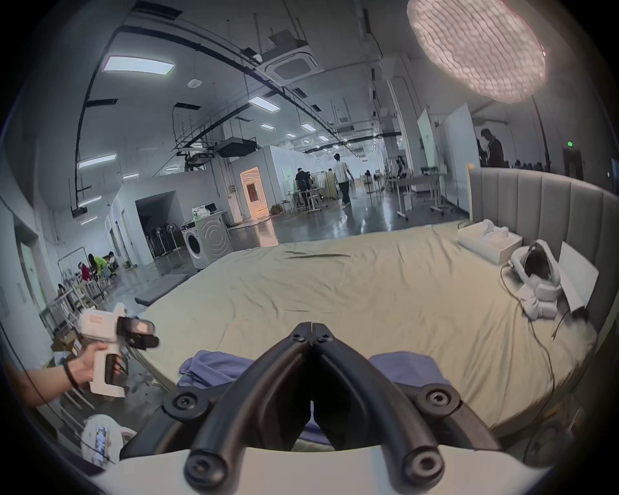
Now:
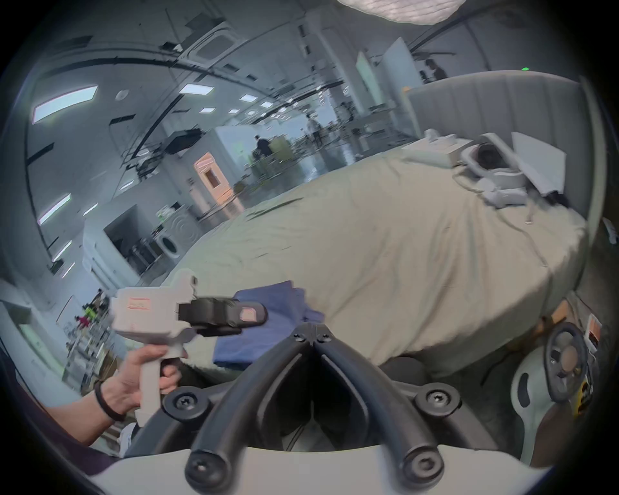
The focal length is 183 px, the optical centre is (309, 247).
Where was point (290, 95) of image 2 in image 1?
[347, 135]
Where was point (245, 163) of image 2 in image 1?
[289, 189]
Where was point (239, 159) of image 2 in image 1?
[283, 182]
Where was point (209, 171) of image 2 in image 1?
[251, 184]
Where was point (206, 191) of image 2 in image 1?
[244, 203]
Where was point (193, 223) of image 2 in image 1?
[224, 231]
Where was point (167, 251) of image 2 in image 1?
[189, 249]
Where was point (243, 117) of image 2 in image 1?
[298, 144]
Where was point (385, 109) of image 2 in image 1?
[436, 173]
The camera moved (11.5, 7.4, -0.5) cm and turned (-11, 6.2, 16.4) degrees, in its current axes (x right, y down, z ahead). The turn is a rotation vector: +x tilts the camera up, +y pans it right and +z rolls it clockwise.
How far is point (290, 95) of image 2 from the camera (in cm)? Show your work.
Same point in image 1: (347, 135)
Lens distortion: too large to triangulate
Depth ≈ 543.2 cm
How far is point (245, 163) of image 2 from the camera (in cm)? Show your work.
Same point in image 1: (289, 189)
Lens distortion: too large to triangulate
Depth ≈ 654.8 cm
